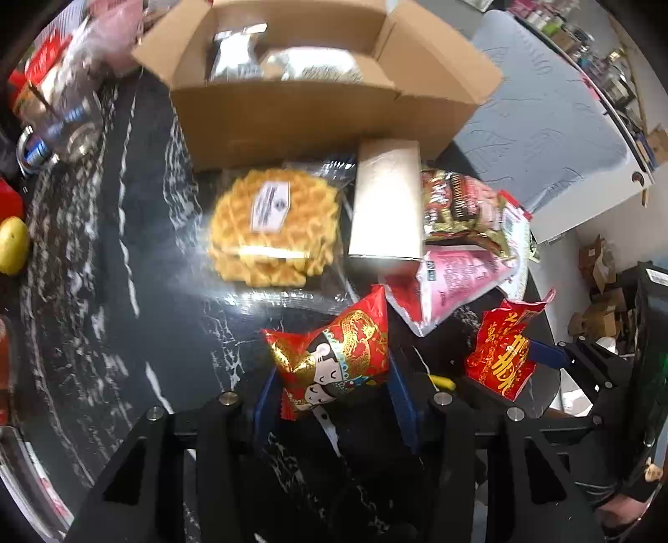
**Question:** If you measured straight from the black marble table at pixel [125, 293] to the open cardboard box at pixel [292, 121] with a ruler, what would you get?
(a) 8.6 cm
(b) 17.2 cm
(c) 34.2 cm
**Answer:** (b)

**Question:** Work out how far the waffle pack at pixel [275, 226] is from the camera's viewpoint.
(a) 13.9 cm
(b) 20.6 cm
(c) 9.4 cm
**Answer:** (a)

**Question:** If I'm looking through this camera, how far away is the surface at [193, 353]?
(a) 7.8 cm
(b) 4.1 cm
(c) 14.7 cm
(d) 27.8 cm
**Answer:** (c)

**Question:** Is the gold carton at pixel [385, 209] nearer than 10 cm to the camera or not?
(a) Yes
(b) No
**Answer:** (b)

**Question:** What is the distance between the camera and the open cardboard box at pixel [292, 121]?
(a) 14.9 cm
(b) 10.2 cm
**Answer:** (a)

**Question:** Can you tell how far the surface at [291, 425] is from the camera?
(a) 27.7 cm
(b) 4.4 cm
(c) 15.0 cm
(d) 8.1 cm
**Answer:** (c)

